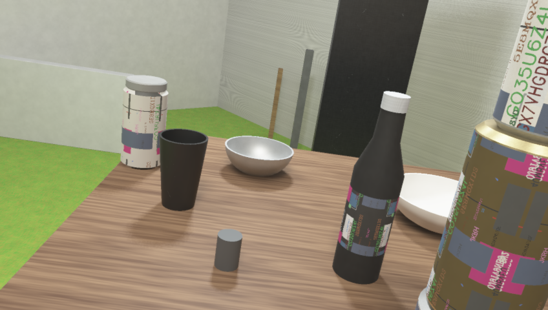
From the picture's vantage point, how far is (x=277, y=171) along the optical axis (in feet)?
2.75

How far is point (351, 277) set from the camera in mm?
575

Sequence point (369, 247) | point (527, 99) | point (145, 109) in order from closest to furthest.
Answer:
1. point (527, 99)
2. point (369, 247)
3. point (145, 109)

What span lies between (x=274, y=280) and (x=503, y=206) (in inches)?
13.76

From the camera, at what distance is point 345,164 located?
3.236 feet

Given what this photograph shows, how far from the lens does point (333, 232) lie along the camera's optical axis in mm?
691

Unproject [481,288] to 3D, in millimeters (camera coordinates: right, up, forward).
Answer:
(118, -76, 268)

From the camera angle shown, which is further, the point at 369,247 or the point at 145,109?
the point at 145,109

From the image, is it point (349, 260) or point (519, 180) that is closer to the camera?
point (519, 180)

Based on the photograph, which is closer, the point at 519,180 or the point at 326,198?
the point at 519,180

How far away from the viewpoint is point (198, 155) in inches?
25.92

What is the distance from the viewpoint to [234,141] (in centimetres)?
89.4

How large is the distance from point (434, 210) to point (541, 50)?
0.61 m

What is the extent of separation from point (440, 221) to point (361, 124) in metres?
1.37

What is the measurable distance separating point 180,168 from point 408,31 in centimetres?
151.0

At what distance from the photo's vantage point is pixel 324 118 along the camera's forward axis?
2.03 meters

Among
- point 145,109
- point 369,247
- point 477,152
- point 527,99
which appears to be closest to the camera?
point 527,99

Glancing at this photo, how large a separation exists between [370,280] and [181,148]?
0.30 metres

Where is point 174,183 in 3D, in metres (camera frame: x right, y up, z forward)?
(-0.140, -0.041, 0.664)

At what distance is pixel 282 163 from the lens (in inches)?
32.51

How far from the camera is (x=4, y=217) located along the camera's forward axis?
2.18m

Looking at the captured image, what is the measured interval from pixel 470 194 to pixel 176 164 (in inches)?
17.95

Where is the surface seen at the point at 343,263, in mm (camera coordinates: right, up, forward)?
(85, -134, 577)
